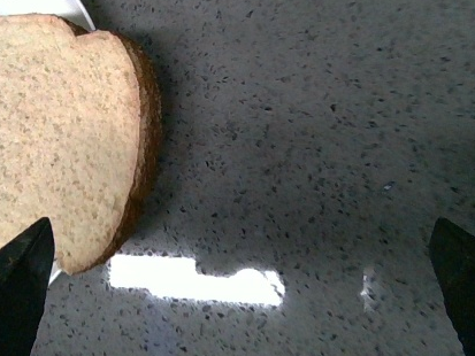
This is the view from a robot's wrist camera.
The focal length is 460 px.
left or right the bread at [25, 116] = Left.
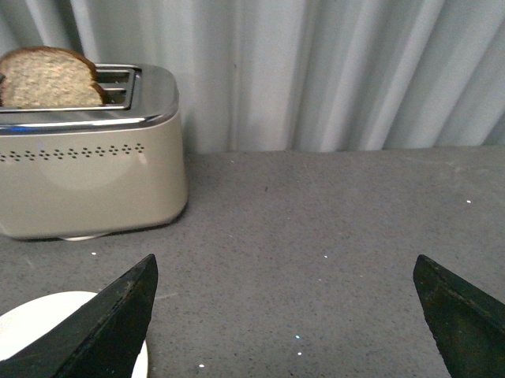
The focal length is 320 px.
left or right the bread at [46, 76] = Left.
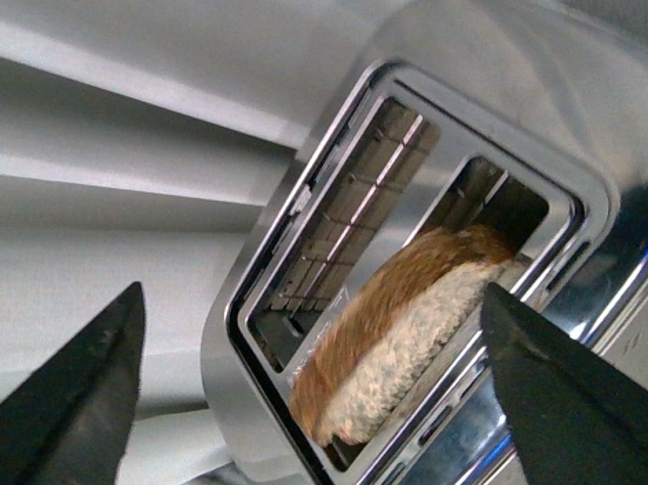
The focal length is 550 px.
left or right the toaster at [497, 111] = Right.
